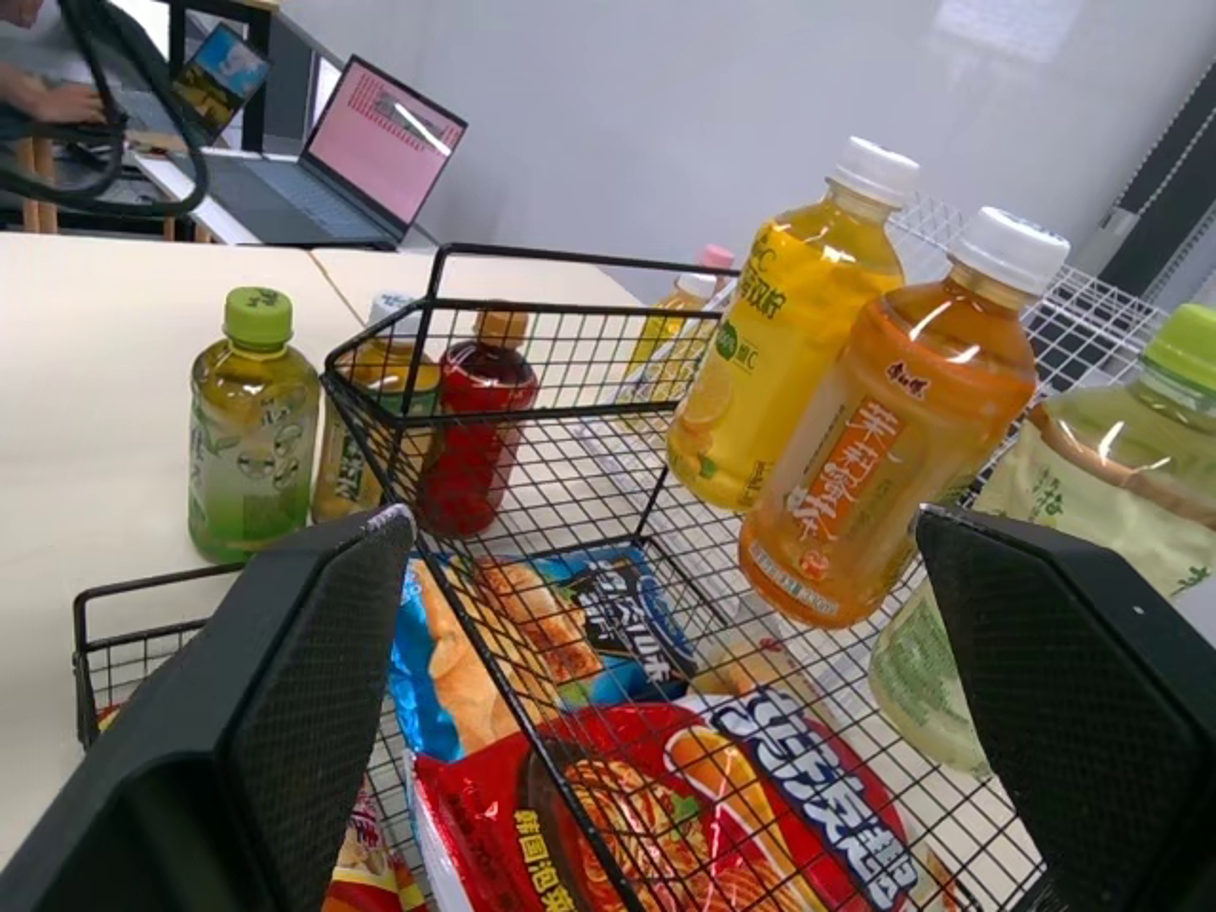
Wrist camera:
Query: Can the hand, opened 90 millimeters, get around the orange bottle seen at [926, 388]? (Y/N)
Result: Y
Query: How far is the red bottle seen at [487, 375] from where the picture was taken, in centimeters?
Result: 41.7 centimeters
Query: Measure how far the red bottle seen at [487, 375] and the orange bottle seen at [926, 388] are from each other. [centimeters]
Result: 25.9 centimeters
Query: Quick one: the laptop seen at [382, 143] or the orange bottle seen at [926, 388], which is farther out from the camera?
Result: the laptop
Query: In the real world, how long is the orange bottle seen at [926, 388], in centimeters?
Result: 14.9 centimeters
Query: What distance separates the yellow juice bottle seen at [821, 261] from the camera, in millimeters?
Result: 262 millimeters
